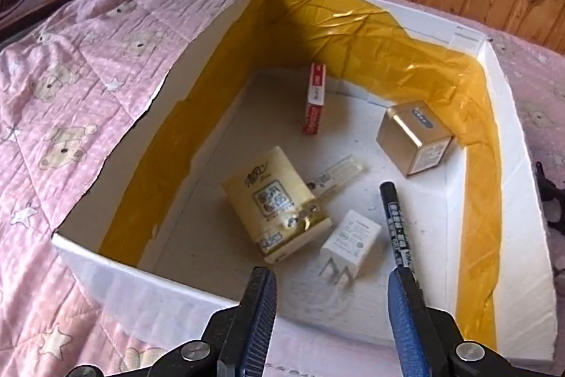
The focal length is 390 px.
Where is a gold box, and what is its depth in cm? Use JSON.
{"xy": [413, 139], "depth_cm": 32.3}
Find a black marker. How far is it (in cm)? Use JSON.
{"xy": [399, 227], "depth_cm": 30.1}
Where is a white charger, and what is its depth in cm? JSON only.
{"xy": [352, 245], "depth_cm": 27.0}
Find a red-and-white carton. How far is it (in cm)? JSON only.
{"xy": [315, 105], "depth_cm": 33.9}
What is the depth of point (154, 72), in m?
0.391
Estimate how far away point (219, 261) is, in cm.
26.5
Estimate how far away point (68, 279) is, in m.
0.227
